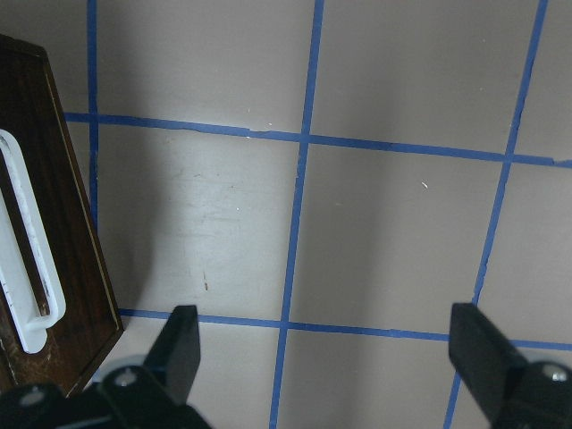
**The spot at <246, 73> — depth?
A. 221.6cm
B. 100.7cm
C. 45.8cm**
C

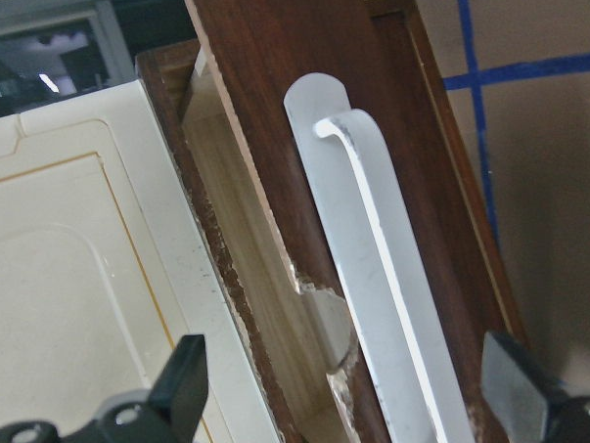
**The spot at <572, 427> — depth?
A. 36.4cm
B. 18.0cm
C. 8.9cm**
C

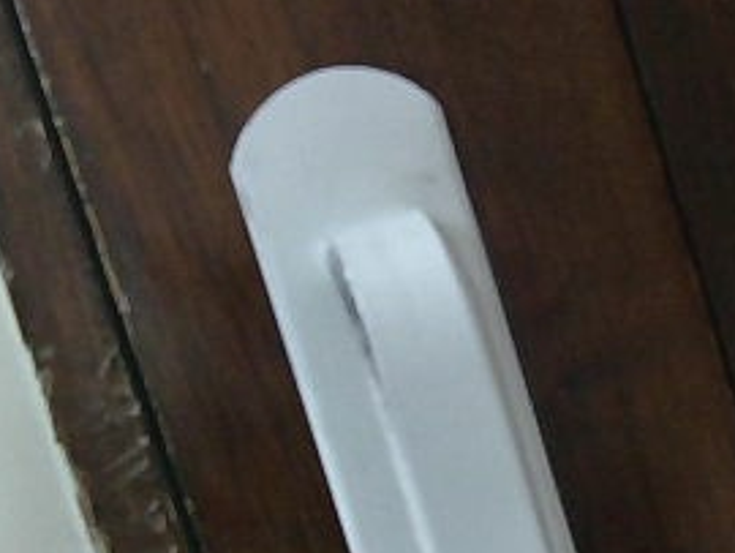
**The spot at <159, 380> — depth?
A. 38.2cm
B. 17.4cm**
B

